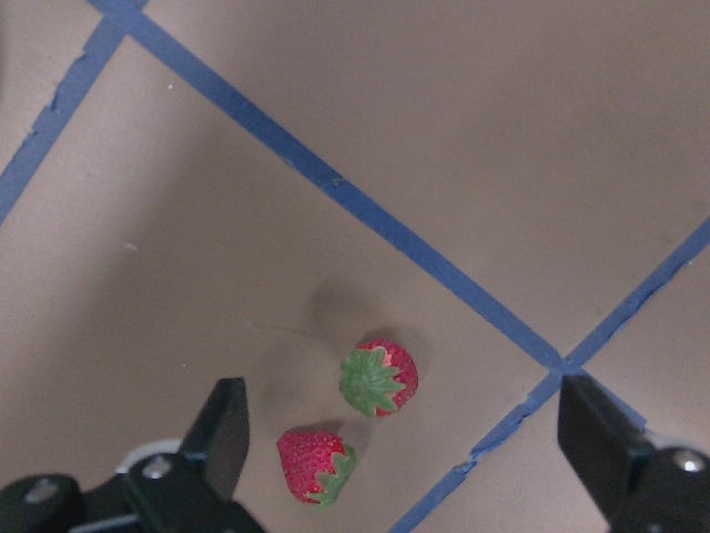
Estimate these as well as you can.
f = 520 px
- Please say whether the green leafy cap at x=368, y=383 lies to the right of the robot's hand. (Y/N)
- N
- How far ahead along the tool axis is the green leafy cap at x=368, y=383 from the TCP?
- I'd say 48 mm.
